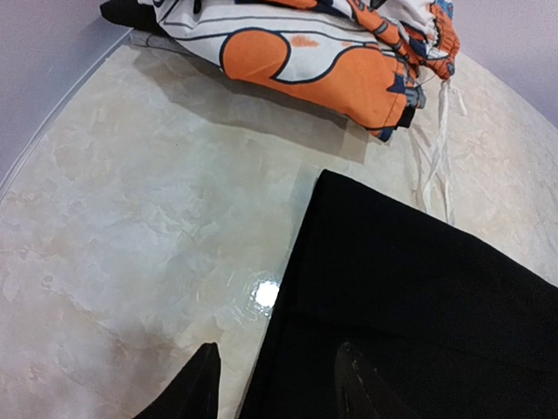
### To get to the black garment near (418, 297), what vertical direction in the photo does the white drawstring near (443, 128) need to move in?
down

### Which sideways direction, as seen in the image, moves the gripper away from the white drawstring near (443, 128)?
left

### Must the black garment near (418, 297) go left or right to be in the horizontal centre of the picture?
left

